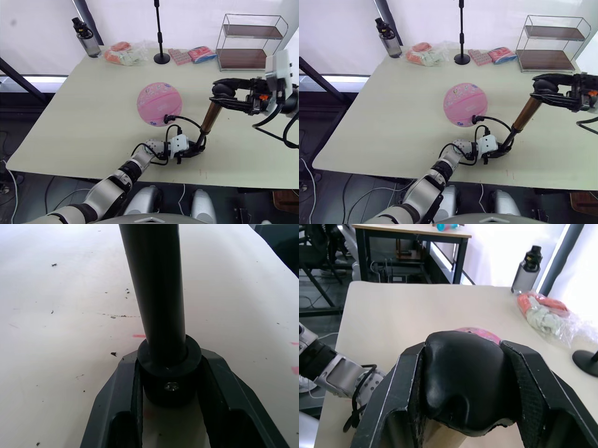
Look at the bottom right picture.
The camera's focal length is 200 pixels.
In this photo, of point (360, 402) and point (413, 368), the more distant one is point (360, 402).
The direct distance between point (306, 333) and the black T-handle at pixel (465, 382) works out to 35.0 cm.
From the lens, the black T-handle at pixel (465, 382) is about 6.9 cm away.
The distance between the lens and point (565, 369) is 55.9 cm.
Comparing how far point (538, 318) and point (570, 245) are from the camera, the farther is point (570, 245).
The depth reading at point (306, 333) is 32.2 cm.
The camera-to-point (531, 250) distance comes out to 81.6 cm.
